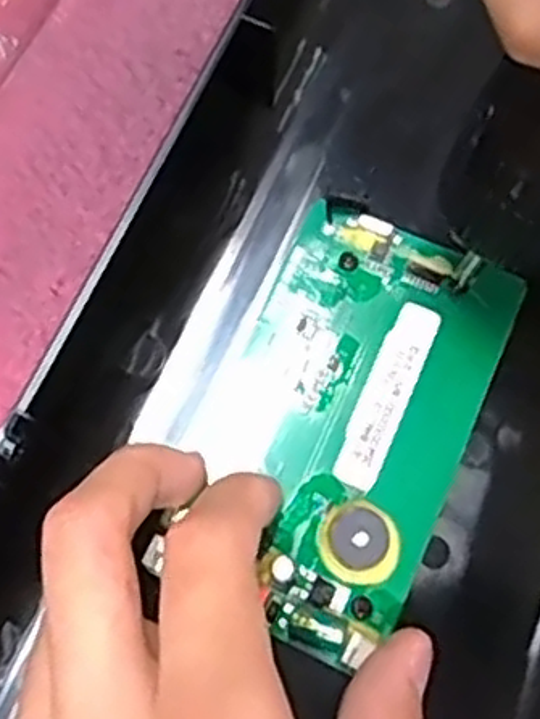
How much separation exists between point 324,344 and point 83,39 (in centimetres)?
12.3

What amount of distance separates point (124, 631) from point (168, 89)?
165 millimetres

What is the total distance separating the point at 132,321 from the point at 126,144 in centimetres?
5.8

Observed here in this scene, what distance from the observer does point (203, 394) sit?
246 millimetres

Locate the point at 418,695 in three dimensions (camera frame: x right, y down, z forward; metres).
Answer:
(0.031, 0.070, 0.212)

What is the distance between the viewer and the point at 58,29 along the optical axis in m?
0.28

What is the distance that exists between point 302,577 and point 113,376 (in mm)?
68

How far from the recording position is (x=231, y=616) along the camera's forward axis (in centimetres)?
17.9

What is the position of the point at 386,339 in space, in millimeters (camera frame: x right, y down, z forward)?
(29, -6, 249)

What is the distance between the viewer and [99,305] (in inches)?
9.84

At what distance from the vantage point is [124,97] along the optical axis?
0.28 m

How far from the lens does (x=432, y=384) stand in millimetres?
247

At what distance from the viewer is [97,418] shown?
0.801ft

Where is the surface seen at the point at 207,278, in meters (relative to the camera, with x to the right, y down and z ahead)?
(-0.017, -0.022, 0.255)

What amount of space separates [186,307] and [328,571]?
75mm

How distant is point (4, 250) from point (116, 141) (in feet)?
0.15

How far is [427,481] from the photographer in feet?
0.79

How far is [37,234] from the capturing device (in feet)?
0.87
